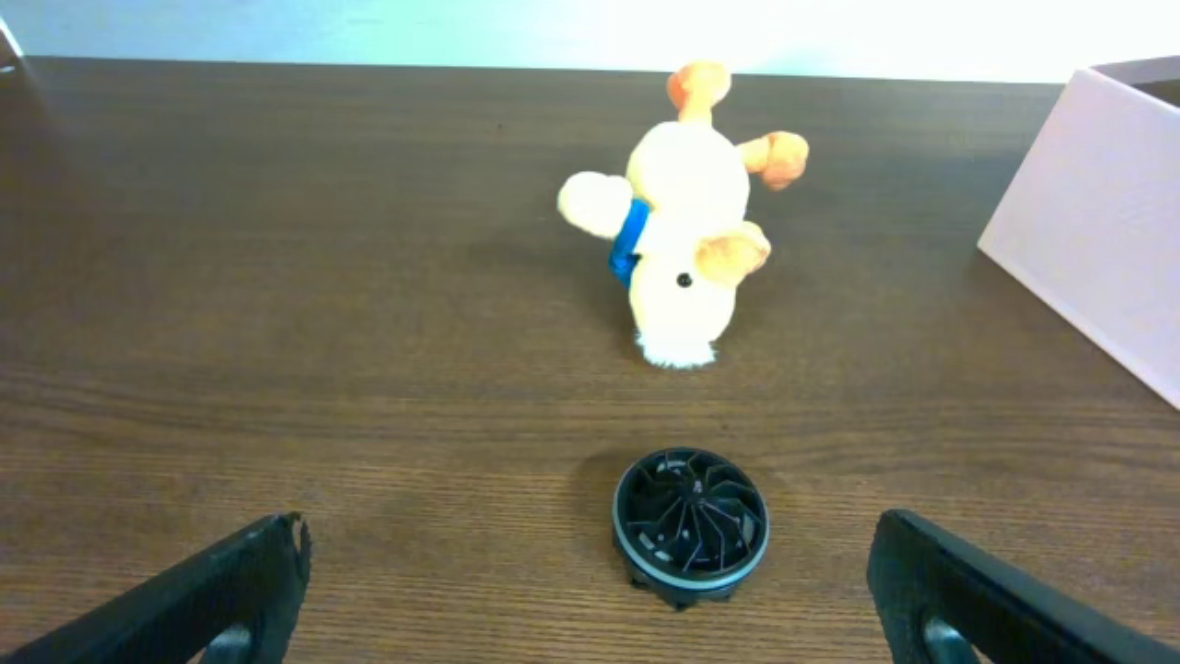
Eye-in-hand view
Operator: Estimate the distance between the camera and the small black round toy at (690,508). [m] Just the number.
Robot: 0.20
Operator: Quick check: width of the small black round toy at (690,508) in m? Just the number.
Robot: 0.05
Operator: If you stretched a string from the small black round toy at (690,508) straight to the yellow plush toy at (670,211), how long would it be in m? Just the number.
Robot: 0.14
